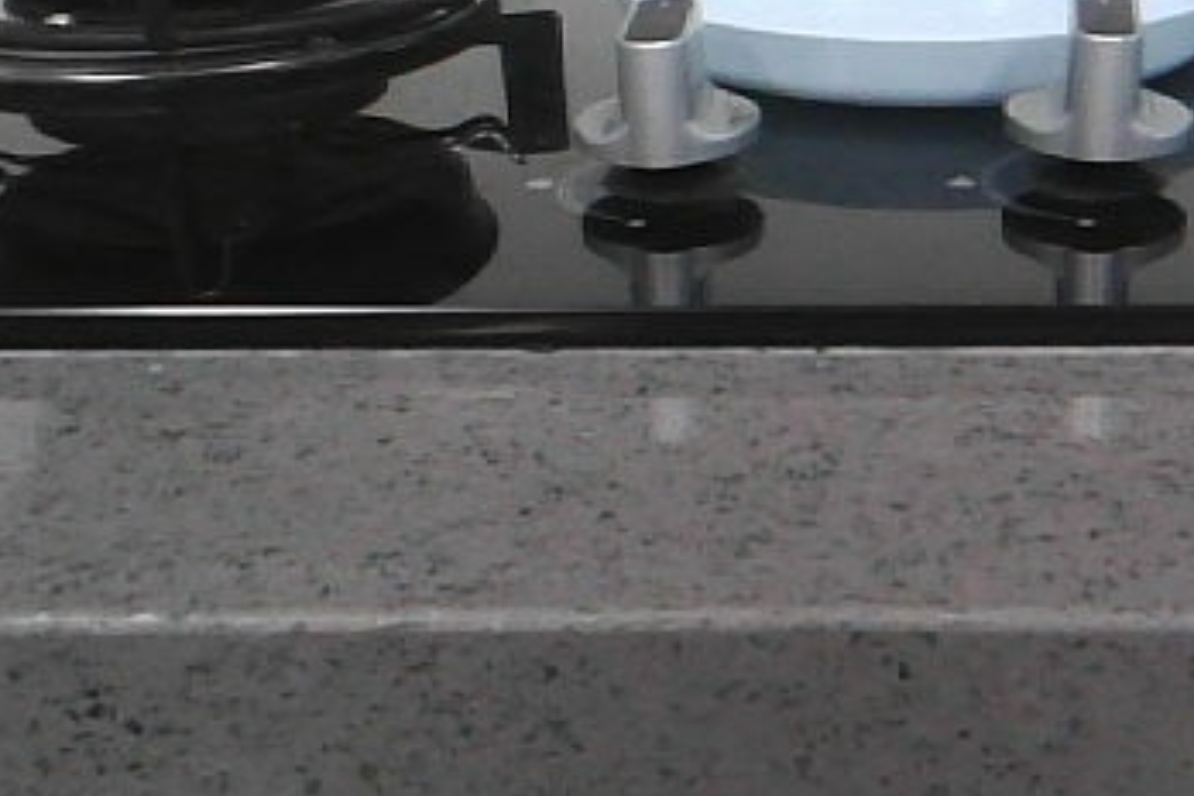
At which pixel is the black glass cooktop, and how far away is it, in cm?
(859, 224), 86.1 cm
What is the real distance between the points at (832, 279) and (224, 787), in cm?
63.6
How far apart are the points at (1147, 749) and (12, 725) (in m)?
0.162
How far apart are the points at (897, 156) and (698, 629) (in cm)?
20.5
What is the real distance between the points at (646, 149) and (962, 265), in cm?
51.7
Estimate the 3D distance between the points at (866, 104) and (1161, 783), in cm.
21.7
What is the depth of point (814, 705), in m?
0.238
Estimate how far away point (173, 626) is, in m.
0.236
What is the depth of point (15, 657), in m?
0.237
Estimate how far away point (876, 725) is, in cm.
23.9
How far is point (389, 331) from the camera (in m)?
0.314
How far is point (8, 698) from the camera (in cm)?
23.9
